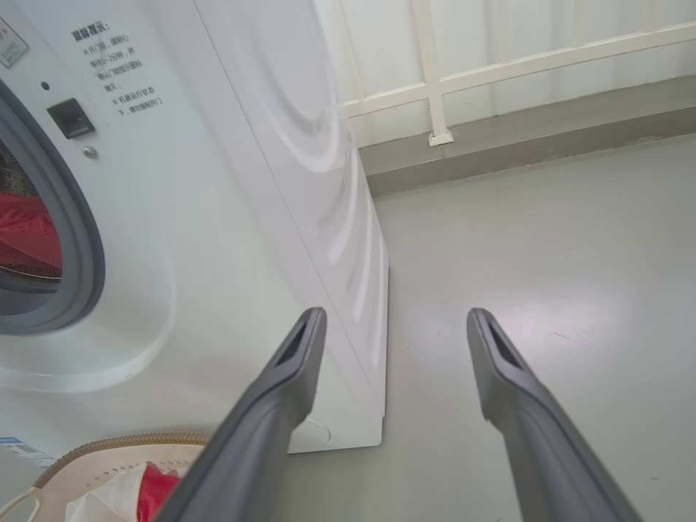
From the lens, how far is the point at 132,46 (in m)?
0.19

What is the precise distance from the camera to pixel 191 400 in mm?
398

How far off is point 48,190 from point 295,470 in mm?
412

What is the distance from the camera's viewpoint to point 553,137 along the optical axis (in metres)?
0.84

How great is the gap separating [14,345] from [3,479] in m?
0.44

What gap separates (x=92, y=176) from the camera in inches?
10.17

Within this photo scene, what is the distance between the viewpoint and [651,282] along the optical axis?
0.51 m

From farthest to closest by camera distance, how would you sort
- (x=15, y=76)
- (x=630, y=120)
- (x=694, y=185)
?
(x=630, y=120), (x=694, y=185), (x=15, y=76)

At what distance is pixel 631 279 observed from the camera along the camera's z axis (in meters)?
0.53

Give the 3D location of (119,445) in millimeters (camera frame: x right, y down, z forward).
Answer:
(-268, 218, 438)

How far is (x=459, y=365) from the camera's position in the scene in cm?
51.6

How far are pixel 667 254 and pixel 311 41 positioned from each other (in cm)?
63.4

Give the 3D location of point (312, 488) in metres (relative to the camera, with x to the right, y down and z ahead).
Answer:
(-0.045, 0.284, 0.449)

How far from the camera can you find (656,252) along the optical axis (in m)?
0.55

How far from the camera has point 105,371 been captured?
0.40m

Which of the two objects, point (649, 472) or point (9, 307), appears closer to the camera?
point (649, 472)

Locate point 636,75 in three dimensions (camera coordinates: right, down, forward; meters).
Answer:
(0.815, -0.528, 0.919)

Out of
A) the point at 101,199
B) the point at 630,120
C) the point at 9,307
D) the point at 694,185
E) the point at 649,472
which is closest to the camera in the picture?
the point at 101,199

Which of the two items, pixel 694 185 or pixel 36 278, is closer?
pixel 36 278

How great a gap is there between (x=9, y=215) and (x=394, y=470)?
47.0 cm

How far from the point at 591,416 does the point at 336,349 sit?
32.8cm

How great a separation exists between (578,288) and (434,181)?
494 mm

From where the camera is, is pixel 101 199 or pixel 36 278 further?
pixel 36 278
